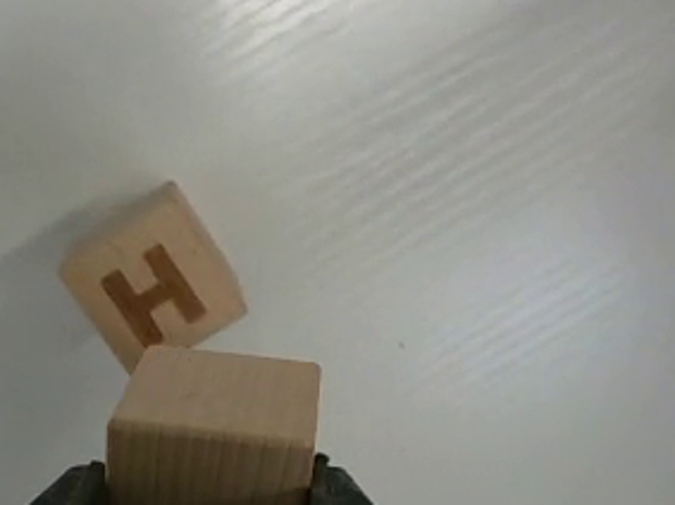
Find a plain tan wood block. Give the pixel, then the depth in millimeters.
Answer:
[215,477], 130 millimeters

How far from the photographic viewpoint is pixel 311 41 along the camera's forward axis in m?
0.276

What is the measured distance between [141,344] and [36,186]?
0.092m

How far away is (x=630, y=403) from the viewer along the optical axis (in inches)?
12.64

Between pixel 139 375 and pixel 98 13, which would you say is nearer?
pixel 139 375

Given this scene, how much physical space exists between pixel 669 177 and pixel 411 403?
107 millimetres

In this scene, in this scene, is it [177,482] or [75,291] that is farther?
[75,291]

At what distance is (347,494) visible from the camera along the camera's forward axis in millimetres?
121

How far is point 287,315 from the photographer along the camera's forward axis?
29.3 cm

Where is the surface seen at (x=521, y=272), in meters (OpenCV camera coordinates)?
(0.058, 0.007, 0.304)

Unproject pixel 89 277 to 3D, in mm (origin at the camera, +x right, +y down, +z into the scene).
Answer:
(-53, 5, 195)

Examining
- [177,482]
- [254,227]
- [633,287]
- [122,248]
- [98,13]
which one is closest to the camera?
[177,482]

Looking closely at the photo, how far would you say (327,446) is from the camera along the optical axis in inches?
12.00

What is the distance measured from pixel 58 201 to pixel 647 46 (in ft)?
0.592

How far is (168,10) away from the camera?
26.7 cm

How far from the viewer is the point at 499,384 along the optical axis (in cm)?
31.1

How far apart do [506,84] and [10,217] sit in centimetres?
15.2

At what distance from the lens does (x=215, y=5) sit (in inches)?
10.60
